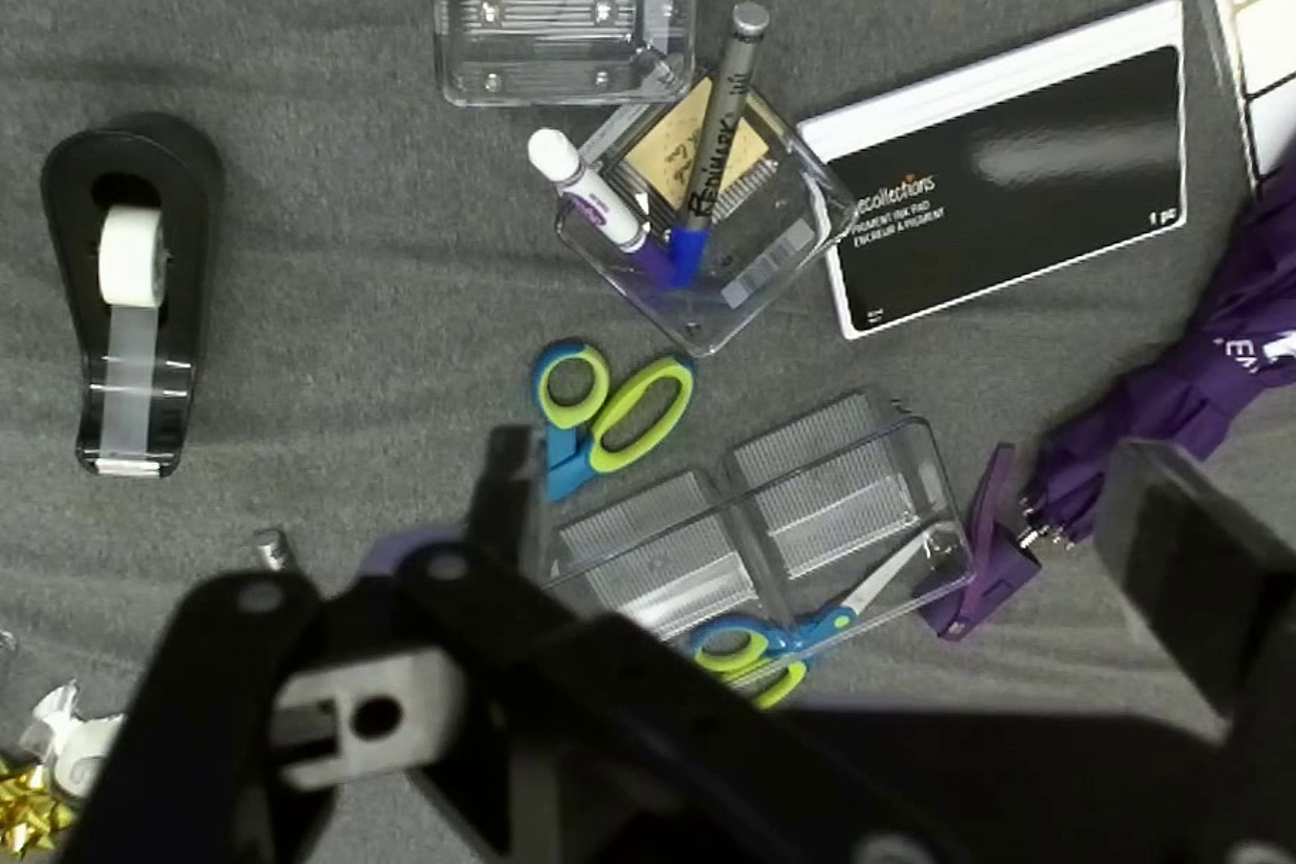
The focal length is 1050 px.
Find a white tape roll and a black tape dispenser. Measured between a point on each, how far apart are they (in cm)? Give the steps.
White tape roll: pixel (131, 249), depth ≈ 43.4 cm
Black tape dispenser: pixel (131, 182), depth ≈ 45.2 cm
Gap across the image ≈ 3.2 cm
Depth gap = 45.2 − 43.4 = 1.8 cm
Total distance = √(gap across the image² + depth gap²) = √(3.2² + 1.8²) = 3.7 cm
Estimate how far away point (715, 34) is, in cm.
48.7
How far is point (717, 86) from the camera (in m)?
0.470
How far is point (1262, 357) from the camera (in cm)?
59.0
